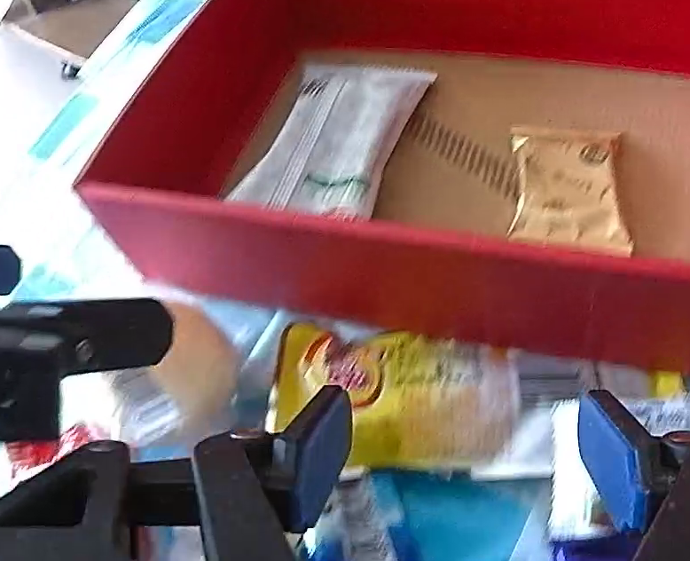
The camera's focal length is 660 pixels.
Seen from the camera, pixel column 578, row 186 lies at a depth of 10 in.
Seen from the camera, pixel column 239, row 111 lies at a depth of 13 in.
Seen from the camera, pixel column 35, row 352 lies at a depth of 4 in.
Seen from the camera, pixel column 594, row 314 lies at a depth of 8 in.
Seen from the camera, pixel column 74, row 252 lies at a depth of 13 in.
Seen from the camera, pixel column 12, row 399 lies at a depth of 4 in.
